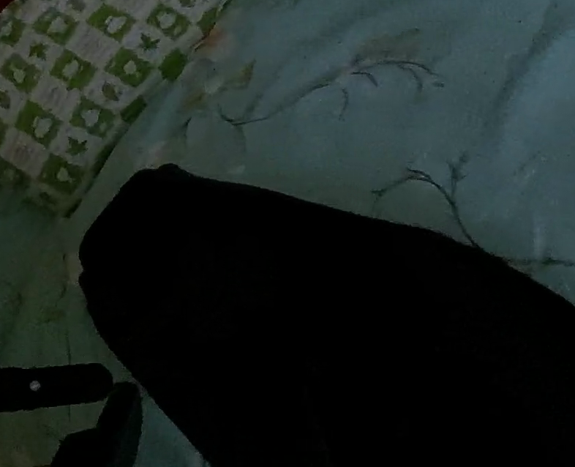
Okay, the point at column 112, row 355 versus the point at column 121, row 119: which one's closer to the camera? the point at column 112, row 355
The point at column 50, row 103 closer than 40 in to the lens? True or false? true
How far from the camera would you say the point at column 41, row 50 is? 16.2 in
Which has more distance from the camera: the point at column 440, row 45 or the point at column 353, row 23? the point at column 353, row 23
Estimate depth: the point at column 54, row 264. 16.4 in
